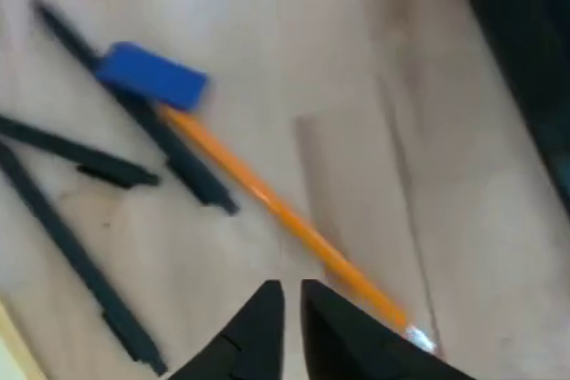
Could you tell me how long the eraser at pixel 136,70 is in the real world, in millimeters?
Looks like 49 mm.
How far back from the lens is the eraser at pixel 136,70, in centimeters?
Approximately 19.5 cm.
